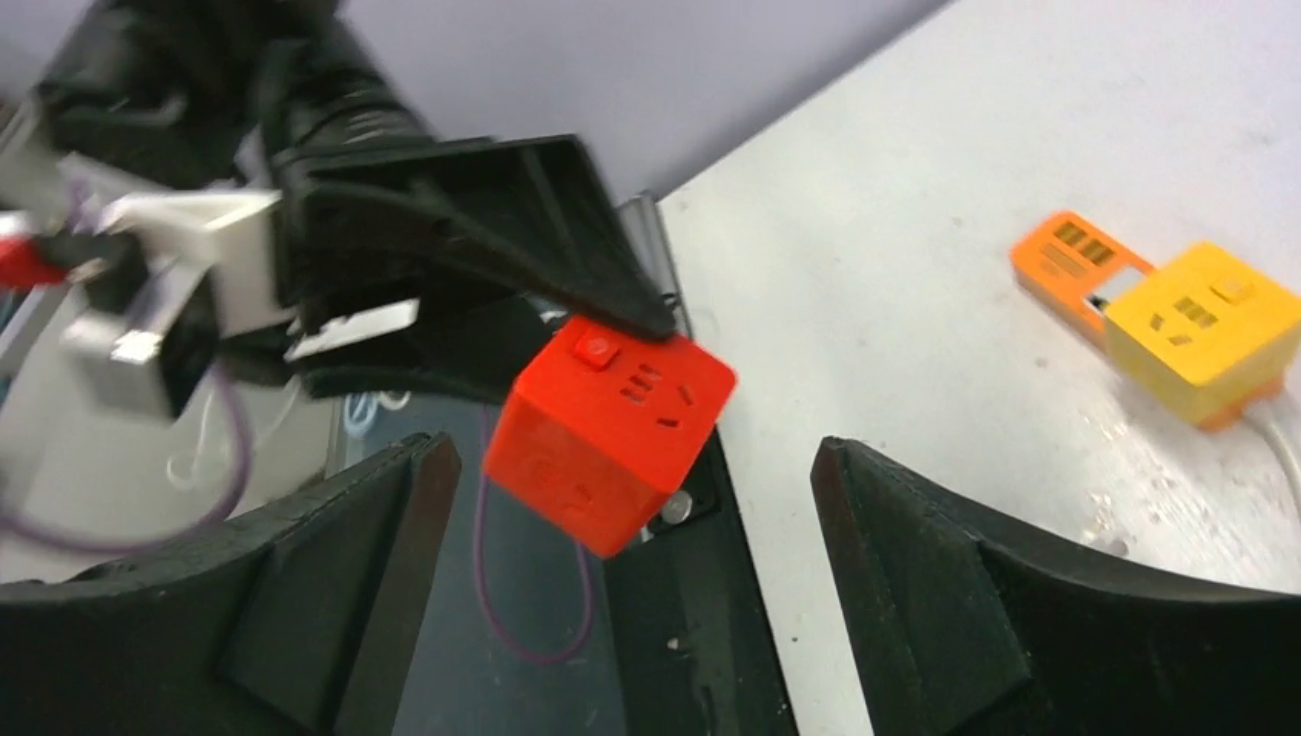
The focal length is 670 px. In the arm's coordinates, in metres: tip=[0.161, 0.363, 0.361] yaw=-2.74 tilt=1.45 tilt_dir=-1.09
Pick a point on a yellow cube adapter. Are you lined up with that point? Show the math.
Yellow cube adapter: pixel (1203, 322)
Going straight down, the gripper lands at: (972, 652)
Error right in the picture ≈ 0.155 m
Error up in the picture ≈ 0.123 m
Picture right, in the arm's axes = (cos(yaw), sin(yaw)) = (cos(-2.74), sin(-2.74)) = (-0.920, -0.391)
Picture up, in the arm's axes = (-sin(yaw), cos(yaw)) = (0.391, -0.920)
Move = error right · picture right + error up · picture up = 0.155 · (-0.920, -0.391) + 0.123 · (0.391, -0.920) = (-0.095, -0.174) m
Target = tip + move = (0.161, 0.363) + (-0.095, -0.174) = (0.066, 0.189) m
Distance to move = √((-0.095)² + (-0.174)²) = 0.198 m
Lined up (within 0.02 m)? 0.198 ≥ 0.02, so no
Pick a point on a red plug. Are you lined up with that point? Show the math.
Red plug: pixel (611, 410)
Going straight down, the gripper lands at: (972, 652)
Error right in the picture ≈ -0.031 m
Error up in the picture ≈ 0.034 m
Picture right, in the arm's axes = (cos(yaw), sin(yaw)) = (cos(-2.74), sin(-2.74)) = (-0.920, -0.391)
Picture up, in the arm's axes = (-sin(yaw), cos(yaw)) = (0.391, -0.920)
Move = error right · picture right + error up · picture up = -0.031 · (-0.920, -0.391) + 0.034 · (0.391, -0.920) = (0.042, -0.019) m
Target = tip + move = (0.161, 0.363) + (0.042, -0.019) = (0.203, 0.344) m
Distance to move = √(0.042² + (-0.019)²) = 0.046 m
Lined up (within 0.02 m)? 0.046 ≥ 0.02, so no
